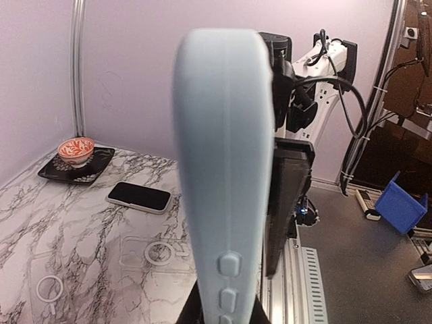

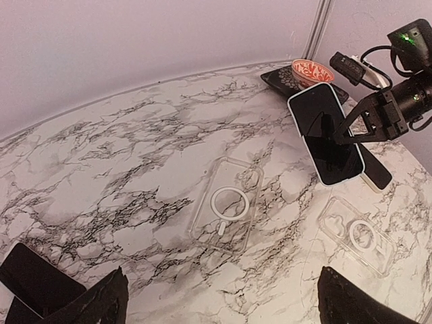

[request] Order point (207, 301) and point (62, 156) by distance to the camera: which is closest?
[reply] point (207, 301)
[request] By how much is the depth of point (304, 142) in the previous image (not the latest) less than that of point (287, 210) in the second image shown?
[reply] 15.4 centimetres
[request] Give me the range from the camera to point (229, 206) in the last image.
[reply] 32.8 centimetres
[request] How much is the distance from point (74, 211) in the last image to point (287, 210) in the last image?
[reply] 32.5 centimetres
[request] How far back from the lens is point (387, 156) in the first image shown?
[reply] 79.5 centimetres
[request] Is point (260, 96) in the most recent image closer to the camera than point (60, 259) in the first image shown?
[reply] no
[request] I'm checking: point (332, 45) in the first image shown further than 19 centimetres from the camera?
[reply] yes
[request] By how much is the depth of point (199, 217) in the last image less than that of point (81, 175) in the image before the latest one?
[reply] 23.3 centimetres
